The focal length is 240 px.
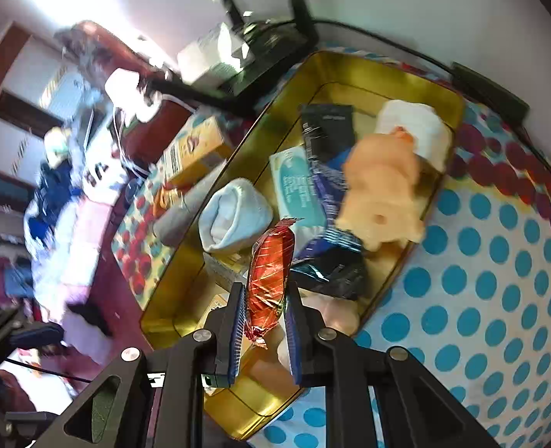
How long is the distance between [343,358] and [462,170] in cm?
19.8

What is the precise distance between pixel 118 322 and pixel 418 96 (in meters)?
1.82

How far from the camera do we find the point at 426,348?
0.14 m

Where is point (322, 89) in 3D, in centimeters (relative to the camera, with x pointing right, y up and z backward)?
(5.0, 14.3, -22.1)

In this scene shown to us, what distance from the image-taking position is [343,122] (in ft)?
0.59

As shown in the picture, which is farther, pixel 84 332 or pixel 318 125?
pixel 84 332

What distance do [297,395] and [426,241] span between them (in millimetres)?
151

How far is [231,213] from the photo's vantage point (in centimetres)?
18.2

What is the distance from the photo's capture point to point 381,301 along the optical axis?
126 mm

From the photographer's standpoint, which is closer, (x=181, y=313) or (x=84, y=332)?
(x=181, y=313)

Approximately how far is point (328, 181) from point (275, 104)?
0.10 m

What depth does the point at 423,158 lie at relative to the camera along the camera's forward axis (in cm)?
13.5

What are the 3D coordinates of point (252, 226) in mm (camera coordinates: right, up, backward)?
(-18, -2, -186)

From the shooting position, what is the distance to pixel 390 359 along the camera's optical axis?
6.1 centimetres

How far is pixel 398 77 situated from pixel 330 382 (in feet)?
0.74

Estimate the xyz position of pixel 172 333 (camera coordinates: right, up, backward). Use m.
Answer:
(-0.110, -0.117, -0.218)

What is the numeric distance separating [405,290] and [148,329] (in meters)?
0.24

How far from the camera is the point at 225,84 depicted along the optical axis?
248mm

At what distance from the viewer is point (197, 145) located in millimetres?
250

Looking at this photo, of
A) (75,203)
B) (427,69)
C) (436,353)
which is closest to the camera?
(436,353)

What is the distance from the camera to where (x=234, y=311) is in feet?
0.29

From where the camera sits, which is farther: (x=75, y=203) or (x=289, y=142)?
(x=75, y=203)

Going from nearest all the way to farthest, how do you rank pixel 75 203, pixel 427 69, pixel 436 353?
pixel 436 353
pixel 427 69
pixel 75 203
